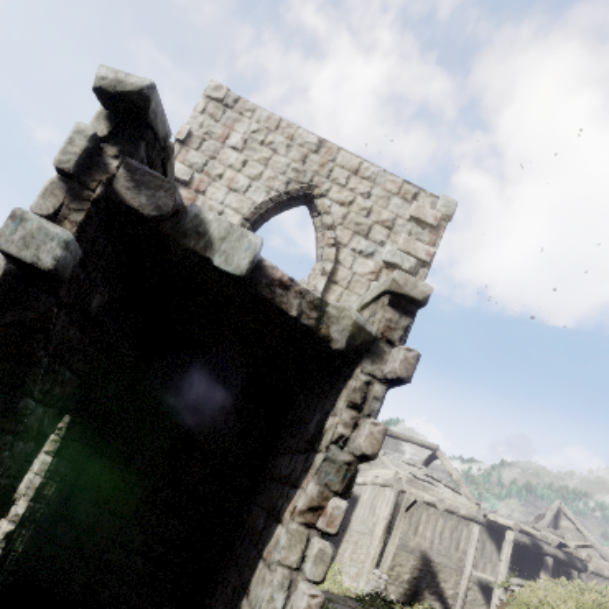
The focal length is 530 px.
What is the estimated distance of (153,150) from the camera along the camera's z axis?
5.26 metres

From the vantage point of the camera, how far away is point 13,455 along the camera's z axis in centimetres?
510

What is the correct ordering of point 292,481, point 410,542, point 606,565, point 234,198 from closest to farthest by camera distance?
1. point 292,481
2. point 234,198
3. point 410,542
4. point 606,565

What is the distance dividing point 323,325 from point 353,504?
77.5ft

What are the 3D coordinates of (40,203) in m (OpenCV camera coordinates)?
(-2.16, -0.82, 4.29)

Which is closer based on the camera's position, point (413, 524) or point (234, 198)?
point (234, 198)

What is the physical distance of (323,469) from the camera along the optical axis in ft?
17.3

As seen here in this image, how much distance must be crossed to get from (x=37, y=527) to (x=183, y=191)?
266 inches

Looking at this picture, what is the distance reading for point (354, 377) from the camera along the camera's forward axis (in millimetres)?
5530

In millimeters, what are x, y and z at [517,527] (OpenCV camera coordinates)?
(9651, 10179, 23593)

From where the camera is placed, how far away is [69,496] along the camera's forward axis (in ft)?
28.5

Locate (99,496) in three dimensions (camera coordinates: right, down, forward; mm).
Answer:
(-3641, 3406, 8955)

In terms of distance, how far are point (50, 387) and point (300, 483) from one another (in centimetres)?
281

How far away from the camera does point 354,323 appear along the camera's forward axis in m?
5.49

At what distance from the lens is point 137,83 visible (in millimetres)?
4421

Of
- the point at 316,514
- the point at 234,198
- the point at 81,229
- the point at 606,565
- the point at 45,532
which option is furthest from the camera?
the point at 606,565

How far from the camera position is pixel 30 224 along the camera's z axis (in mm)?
4056

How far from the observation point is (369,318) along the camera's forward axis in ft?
20.3

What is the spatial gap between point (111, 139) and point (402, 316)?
3.40 m

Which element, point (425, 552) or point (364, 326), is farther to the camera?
point (425, 552)

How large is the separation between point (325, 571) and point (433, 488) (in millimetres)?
22592

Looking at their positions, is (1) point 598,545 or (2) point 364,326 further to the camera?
(1) point 598,545

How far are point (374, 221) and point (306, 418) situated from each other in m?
5.81
